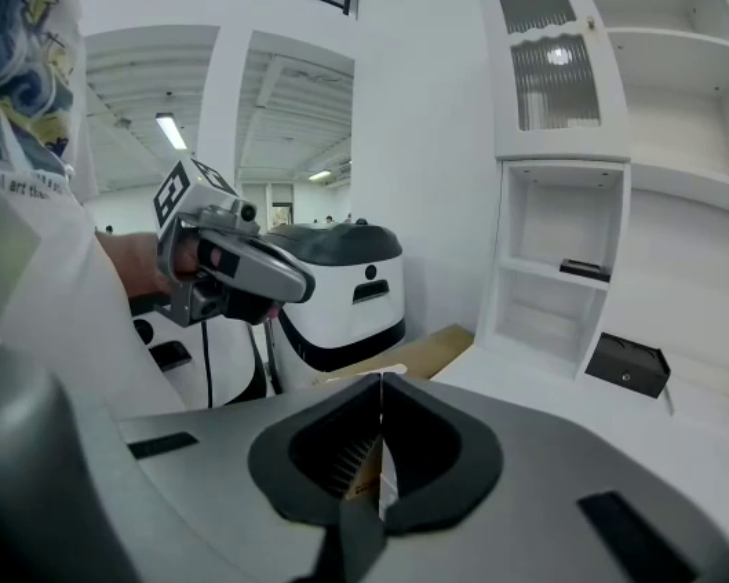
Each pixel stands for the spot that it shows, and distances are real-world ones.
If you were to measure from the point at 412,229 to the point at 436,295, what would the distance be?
0.35 meters

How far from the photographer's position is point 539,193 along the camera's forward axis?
469 mm

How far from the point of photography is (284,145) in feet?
10.32

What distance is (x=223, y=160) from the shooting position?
932mm

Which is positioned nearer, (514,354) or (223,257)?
(223,257)

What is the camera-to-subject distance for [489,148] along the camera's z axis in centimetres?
57.5

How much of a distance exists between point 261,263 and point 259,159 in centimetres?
455.5

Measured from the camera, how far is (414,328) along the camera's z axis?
1.11m

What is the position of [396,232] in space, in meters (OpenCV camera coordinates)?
(0.170, -0.322, 1.093)

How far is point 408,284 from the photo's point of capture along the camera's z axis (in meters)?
1.09

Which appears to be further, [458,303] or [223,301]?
[458,303]

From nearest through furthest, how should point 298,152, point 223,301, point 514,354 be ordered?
1. point 223,301
2. point 514,354
3. point 298,152

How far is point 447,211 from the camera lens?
0.80 metres

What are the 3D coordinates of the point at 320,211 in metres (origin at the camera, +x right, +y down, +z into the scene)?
(-0.869, -1.532, 3.840)

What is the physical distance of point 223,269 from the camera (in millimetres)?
154

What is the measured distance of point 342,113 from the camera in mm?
2250

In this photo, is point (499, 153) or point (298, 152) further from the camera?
point (298, 152)

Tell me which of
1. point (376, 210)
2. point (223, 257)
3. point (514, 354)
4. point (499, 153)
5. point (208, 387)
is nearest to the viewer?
point (223, 257)

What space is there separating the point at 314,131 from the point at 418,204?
2.94m

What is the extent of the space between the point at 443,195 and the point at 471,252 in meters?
0.28

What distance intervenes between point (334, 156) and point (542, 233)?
381.8 centimetres

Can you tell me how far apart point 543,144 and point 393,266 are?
61.0cm

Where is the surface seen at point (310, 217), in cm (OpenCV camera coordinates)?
(-104.5, -141.1, 381.3)
